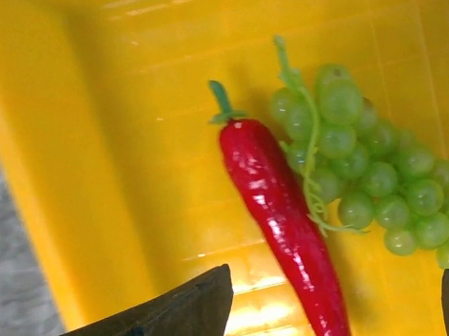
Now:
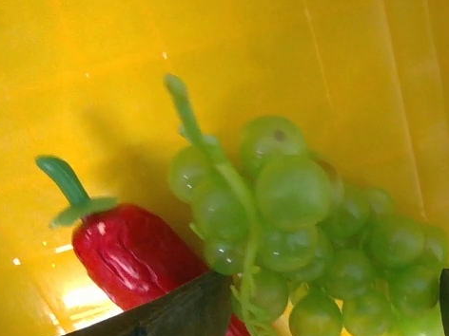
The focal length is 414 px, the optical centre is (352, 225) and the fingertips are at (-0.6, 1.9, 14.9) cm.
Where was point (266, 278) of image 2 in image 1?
[325, 170]
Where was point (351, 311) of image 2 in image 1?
[380, 207]
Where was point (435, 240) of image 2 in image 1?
[445, 167]
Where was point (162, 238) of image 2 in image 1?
[270, 141]
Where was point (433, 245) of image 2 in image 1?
[443, 171]
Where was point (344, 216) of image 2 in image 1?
[379, 137]
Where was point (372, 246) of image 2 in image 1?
[398, 165]
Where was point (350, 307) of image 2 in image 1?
[380, 204]
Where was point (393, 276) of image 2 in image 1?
[411, 184]
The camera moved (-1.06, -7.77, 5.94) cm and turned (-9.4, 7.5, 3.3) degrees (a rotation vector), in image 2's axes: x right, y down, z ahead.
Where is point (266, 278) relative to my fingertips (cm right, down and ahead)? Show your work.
Same point in image 1: (325, 170)
Lens distortion: small
With the camera's turn undone = (325, 170) rotated by (9.4, -7.5, -3.3) degrees = (262, 100)
Disparity in y = 100 - 278 = -178 px
Pixels from centre = 100 - 225 = -125 px
Depth = (focal length * move down - pixels from centre * move ahead) / disparity = (414 * (-7.77) - (-125) * 5.94) / (-178) = (-3216.78 - (-742.5)) / (-178) = -2474.28 / (-178) = 13.9 cm
Right of the camera = (x - centre x) * depth / focal length = (266 - 352) * 13.9 / 414 = -2.9 cm
Down from the camera = (y - centre y) * depth / focal length = (278 - 225) * 13.9 / 414 = 1.8 cm
From the fingertips = (right, down, depth) - fingertips = (-2.9, 1.8, 13.9) - (-0.6, 1.9, 14.9) = (-2.3, -0.1, -1.0) cm
Between the fingers? maybe
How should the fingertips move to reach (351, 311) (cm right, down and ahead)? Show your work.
Same point in image 1: (380, 207)
Lens distortion: small
With the camera's turn undone = (380, 207) rotated by (9.4, -7.5, -3.3) degrees = (323, 138)
Disparity in y = 138 - 311 = -173 px
Pixels from centre = 138 - 225 = -87 px
Depth = (focal length * move down - pixels from centre * move ahead) / disparity = (414 * (-7.77) - (-87) * 5.94) / (-173) = (-3216.78 - (-516.78)) / (-173) = -2700 / (-173) = 15.6 cm
Right of the camera = (x - centre x) * depth / focal length = (351 - 352) * 15.6 / 414 = 0.0 cm
Down from the camera = (y - centre y) * depth / focal length = (311 - 225) * 15.6 / 414 = 3.2 cm
From the fingertips = (right, down, depth) - fingertips = (0.0, 3.2, 15.6) - (-0.6, 1.9, 14.9) = (0.6, 1.3, 0.7) cm
Between the fingers? maybe
